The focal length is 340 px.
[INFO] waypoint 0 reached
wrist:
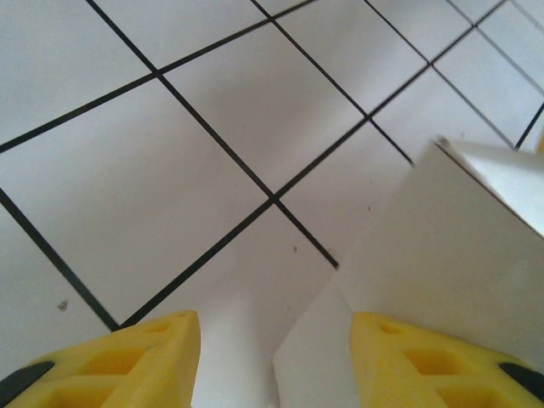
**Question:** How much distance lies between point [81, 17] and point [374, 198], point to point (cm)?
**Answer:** 20.4 centimeters

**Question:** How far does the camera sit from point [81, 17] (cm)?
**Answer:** 19.3 centimeters

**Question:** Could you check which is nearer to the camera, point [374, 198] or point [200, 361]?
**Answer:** point [200, 361]

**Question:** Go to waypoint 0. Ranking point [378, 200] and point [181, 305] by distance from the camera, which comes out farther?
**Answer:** point [378, 200]

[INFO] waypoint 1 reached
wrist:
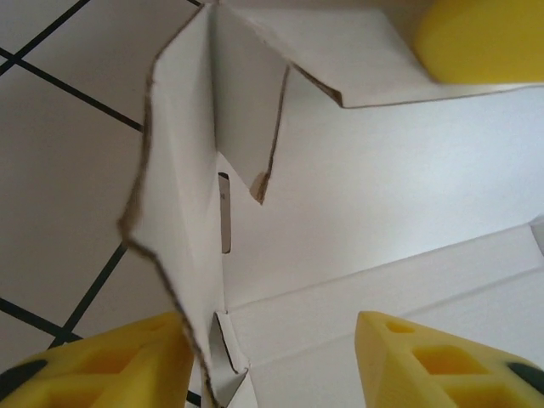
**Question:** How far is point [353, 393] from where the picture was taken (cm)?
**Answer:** 15.8 centimeters

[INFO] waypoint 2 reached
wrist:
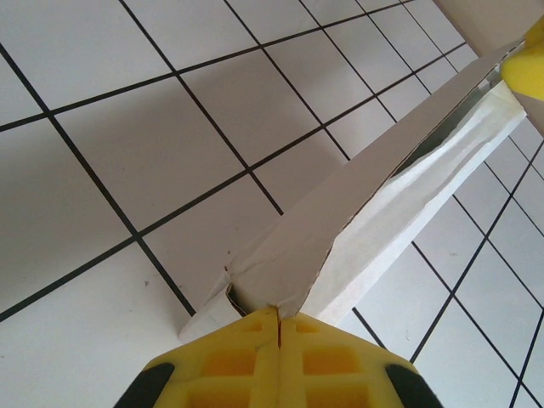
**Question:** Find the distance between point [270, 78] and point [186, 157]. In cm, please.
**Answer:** 12.5 centimeters

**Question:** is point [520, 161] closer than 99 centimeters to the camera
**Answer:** yes

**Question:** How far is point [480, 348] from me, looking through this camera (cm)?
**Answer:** 30.4 centimeters

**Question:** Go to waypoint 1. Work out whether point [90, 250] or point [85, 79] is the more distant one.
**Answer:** point [85, 79]

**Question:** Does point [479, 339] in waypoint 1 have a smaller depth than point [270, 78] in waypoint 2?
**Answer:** yes

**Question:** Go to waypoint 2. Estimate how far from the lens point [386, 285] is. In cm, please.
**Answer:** 28.5 centimeters

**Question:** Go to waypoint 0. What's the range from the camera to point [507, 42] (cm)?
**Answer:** 33.7 centimeters

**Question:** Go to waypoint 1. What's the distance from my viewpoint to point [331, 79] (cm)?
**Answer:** 6.1 centimeters

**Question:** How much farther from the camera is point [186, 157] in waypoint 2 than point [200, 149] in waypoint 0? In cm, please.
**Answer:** 6.3 centimeters

